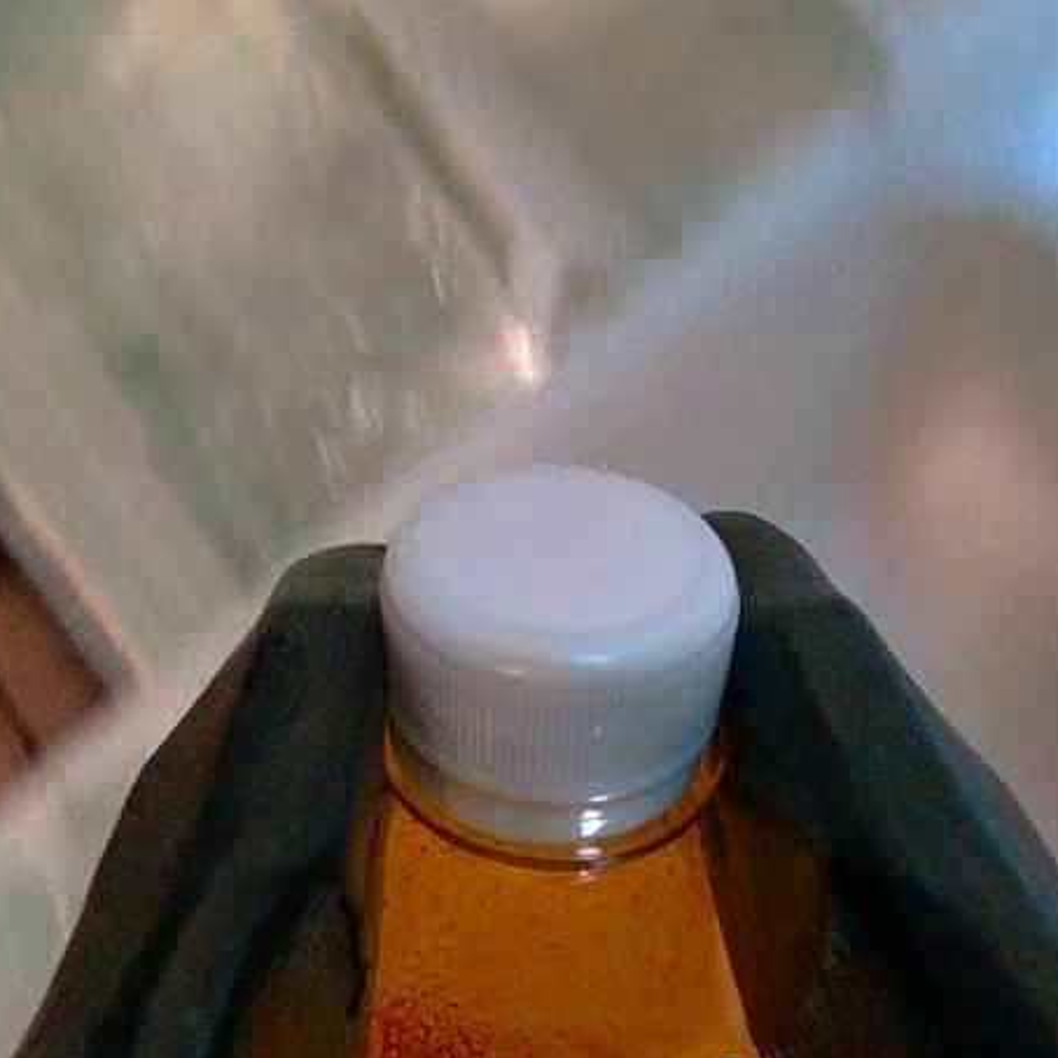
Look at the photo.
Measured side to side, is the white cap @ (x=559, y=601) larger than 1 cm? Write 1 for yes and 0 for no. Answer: 1
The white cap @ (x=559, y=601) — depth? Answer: about 6.8 cm
